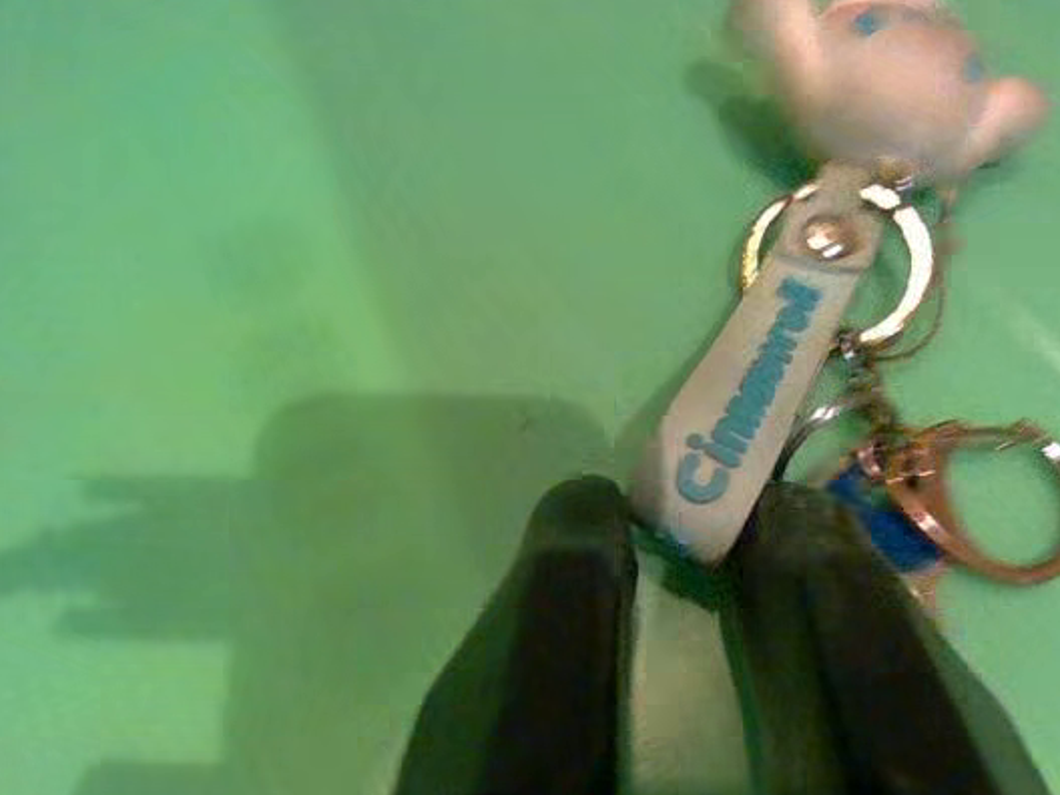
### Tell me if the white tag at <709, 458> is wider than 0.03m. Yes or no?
no

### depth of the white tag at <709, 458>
Somewhere near 10.0cm.

